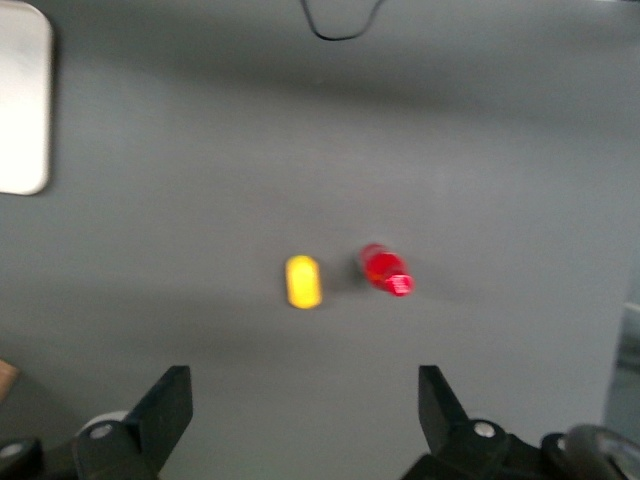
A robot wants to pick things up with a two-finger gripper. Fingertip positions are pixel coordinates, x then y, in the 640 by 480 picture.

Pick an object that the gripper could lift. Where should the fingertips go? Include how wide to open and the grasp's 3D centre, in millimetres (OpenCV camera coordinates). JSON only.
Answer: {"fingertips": [[282, 282], [324, 278]], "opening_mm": 63, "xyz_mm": [-32, 61, 584]}

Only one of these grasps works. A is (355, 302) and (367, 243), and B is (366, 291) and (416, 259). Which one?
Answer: B

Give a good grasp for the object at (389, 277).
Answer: [[372, 291], [411, 262]]

